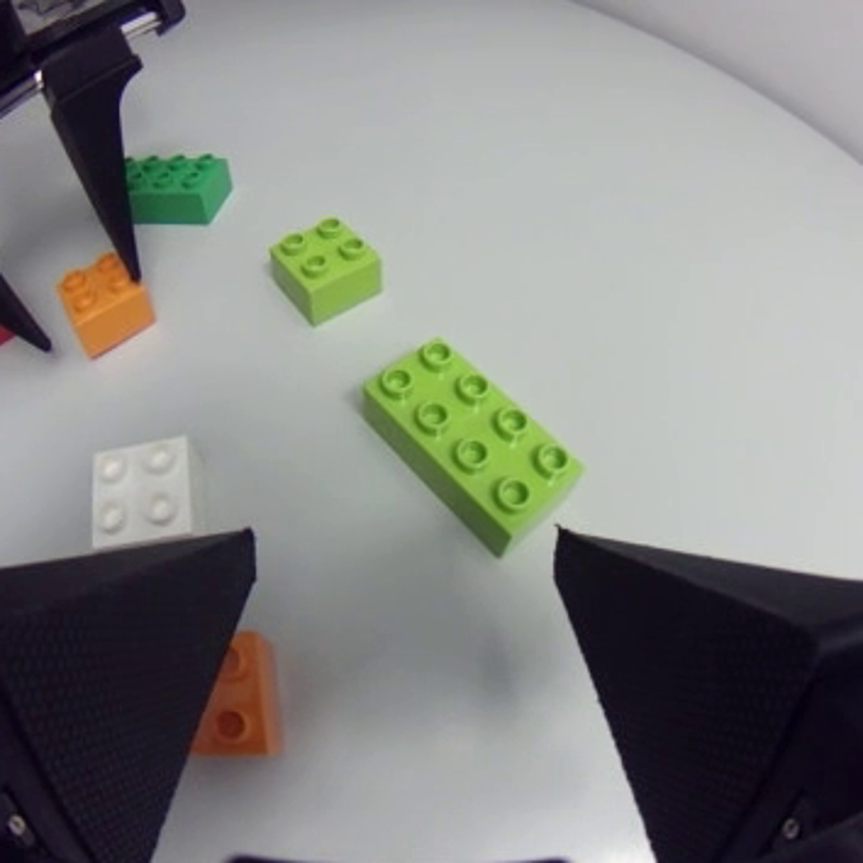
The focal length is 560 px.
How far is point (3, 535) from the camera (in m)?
0.150
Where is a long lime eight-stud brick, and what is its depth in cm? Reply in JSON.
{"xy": [479, 452], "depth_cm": 15.4}
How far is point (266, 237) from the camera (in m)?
0.235
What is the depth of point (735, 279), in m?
0.233
